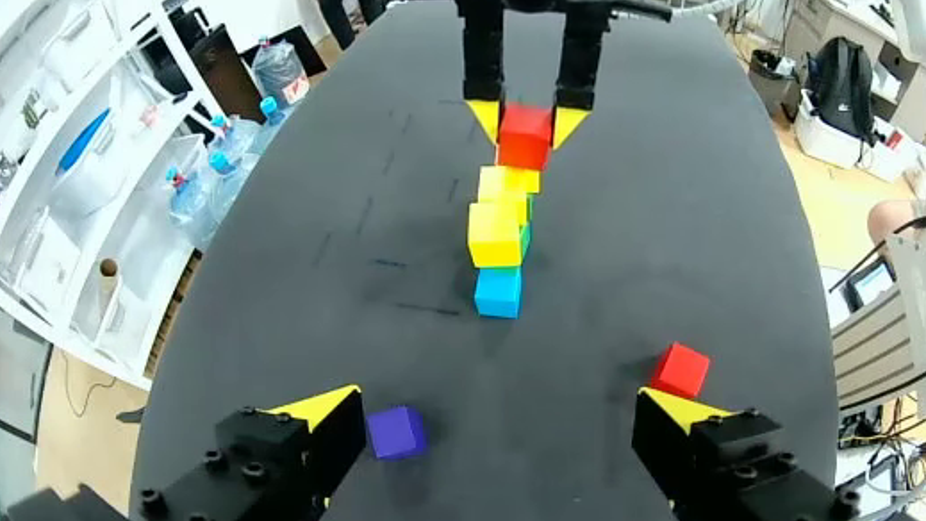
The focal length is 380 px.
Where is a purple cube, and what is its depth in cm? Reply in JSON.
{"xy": [395, 427], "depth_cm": 22.4}
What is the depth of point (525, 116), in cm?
21.9
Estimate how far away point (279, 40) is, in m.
1.620
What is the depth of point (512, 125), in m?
0.214
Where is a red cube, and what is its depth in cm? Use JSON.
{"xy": [680, 373], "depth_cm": 22.3}
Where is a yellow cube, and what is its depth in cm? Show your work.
Location: (493, 229)
Endpoints: (495, 202), (495, 266)
Size in the image = 266 - 202 = 64 px
Actual size ≈ 4.0 cm
Depth = focal length × actual size / size in the image = 380 × 4.0 / 64 = 23.8 cm
